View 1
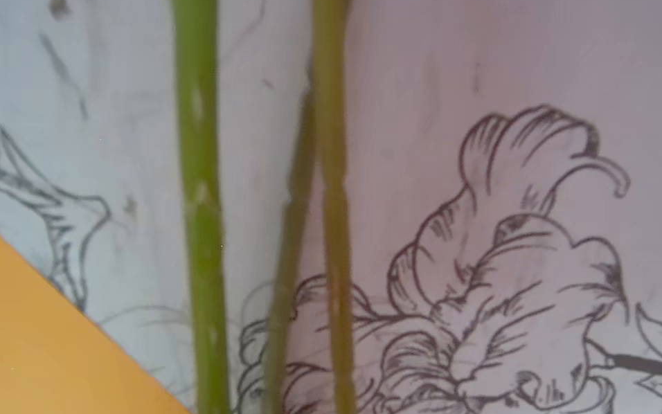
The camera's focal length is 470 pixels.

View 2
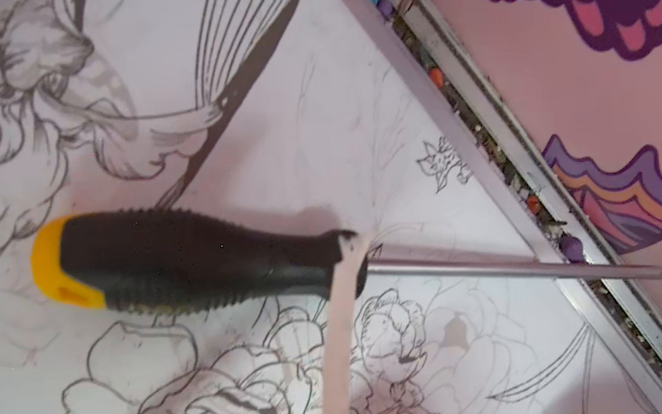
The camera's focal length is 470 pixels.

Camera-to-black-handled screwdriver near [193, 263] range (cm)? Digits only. 13.5
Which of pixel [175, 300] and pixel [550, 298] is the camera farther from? pixel [550, 298]
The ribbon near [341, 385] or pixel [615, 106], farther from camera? pixel [615, 106]
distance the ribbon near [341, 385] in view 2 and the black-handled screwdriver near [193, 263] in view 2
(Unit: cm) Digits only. 6.9
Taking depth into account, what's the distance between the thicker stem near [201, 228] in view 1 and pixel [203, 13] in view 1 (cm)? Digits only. 3.3
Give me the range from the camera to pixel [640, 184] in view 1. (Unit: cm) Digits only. 9.9
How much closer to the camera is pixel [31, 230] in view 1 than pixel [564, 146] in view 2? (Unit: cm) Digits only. 15.4
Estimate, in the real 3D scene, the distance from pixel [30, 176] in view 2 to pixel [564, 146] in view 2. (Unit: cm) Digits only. 22.7
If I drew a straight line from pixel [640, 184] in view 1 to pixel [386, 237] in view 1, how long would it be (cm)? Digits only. 5.6
